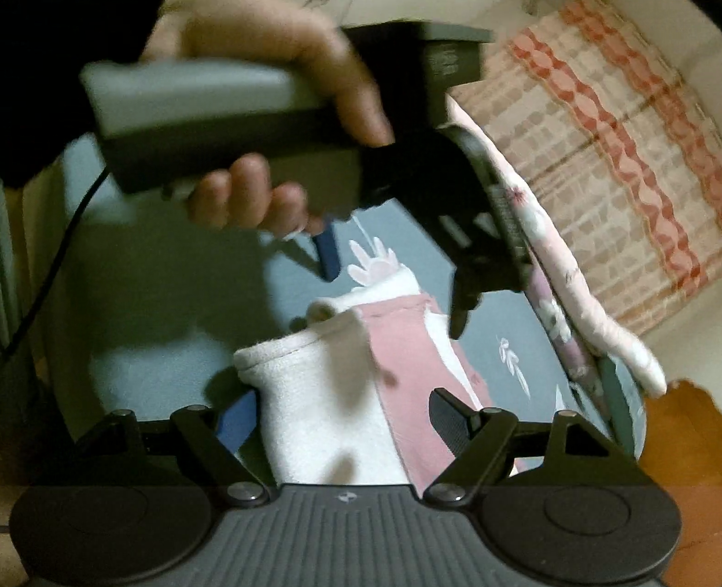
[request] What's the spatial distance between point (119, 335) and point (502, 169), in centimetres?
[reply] 116.3 cm
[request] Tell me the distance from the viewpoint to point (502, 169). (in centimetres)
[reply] 103.4 cm
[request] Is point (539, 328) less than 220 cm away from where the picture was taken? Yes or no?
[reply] Yes
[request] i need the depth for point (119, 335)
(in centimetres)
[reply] 12.7 cm
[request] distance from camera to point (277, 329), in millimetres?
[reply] 201 mm
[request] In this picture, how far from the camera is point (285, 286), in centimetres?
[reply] 22.5 cm
